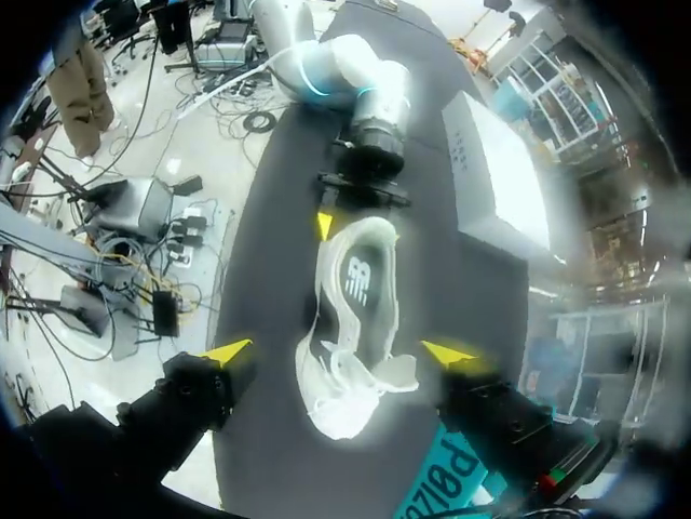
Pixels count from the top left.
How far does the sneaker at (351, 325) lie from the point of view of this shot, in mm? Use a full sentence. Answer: The distance between the lens and the sneaker at (351, 325) is 223 mm.
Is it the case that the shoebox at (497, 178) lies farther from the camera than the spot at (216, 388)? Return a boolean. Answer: true
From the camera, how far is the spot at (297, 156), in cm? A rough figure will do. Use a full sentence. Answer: The spot at (297, 156) has a depth from the camera of 35 cm.
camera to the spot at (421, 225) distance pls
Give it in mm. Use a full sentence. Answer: The spot at (421, 225) has a depth from the camera of 388 mm.
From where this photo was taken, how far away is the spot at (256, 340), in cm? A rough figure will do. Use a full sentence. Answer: Measured from the camera, the spot at (256, 340) is 28 cm away.
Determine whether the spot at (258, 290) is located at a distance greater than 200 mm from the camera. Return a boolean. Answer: true
